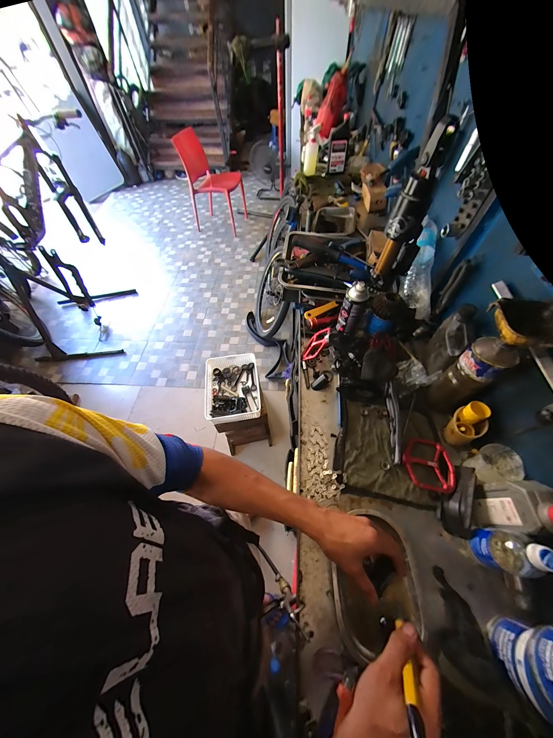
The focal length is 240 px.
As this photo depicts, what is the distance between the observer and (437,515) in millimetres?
497

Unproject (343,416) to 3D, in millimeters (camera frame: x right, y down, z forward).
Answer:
(175, 123, 616)

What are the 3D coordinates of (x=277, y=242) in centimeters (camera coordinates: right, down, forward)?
(0.9, -111.5, 208.5)

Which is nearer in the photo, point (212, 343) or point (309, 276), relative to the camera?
point (309, 276)

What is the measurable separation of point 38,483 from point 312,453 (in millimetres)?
499

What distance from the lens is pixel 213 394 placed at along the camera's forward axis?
117.2 cm

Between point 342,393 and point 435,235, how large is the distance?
594mm

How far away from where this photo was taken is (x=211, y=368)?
1211 mm

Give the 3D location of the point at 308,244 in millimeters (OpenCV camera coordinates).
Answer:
(118, -460, 875)

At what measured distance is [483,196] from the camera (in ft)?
1.838

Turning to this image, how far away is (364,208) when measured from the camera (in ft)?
4.129

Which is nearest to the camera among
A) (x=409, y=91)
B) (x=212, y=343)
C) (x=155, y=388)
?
(x=409, y=91)

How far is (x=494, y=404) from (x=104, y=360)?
7.251 ft

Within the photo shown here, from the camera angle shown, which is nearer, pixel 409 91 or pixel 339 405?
pixel 339 405

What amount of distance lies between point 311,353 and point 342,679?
626 mm

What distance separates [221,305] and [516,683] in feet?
7.307

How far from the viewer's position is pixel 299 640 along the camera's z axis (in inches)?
16.01

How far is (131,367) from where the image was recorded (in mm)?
1738

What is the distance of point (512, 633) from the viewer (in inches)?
14.90

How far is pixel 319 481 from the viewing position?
0.534 meters

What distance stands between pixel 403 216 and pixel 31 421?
1.826 ft

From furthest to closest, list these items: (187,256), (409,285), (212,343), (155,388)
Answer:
1. (187,256)
2. (212,343)
3. (155,388)
4. (409,285)

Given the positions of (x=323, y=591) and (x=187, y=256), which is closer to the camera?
(x=323, y=591)
